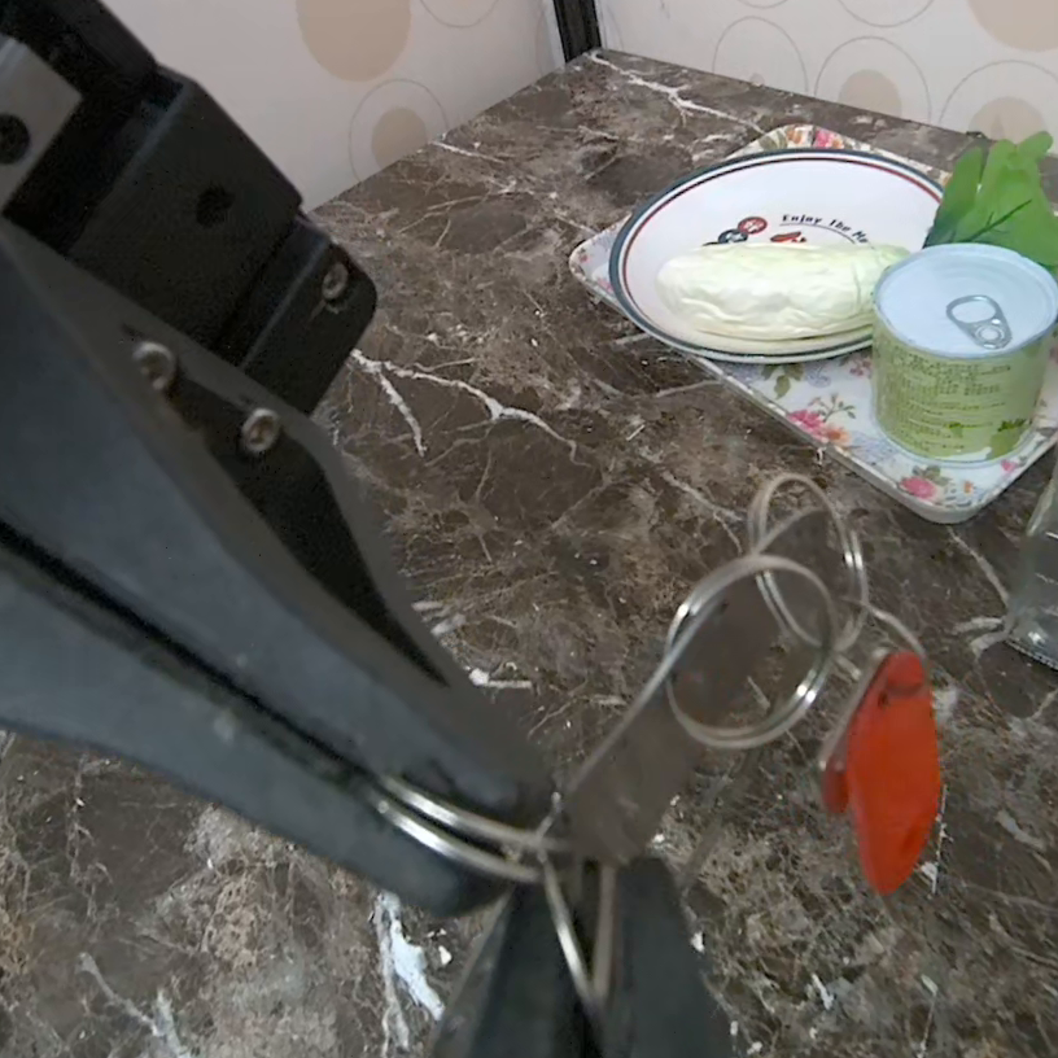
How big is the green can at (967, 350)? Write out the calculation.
Actual size: about 9.1 cm
Edge pixels: (967, 244), (967, 459)
Size in pixels = 459 - 244 = 215 px
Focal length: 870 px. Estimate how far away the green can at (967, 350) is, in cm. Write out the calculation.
Depth = focal length * actual size / size in pixels = 870 * 9.1 / 215 = 36.8 cm
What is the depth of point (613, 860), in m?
0.094
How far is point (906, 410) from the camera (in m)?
0.388
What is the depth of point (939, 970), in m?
0.262
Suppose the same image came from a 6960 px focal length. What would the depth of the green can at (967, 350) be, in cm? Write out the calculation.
Depth = focal length * actual size / size in pixels = 6960 * 9.1 / 215 = 294.6 cm
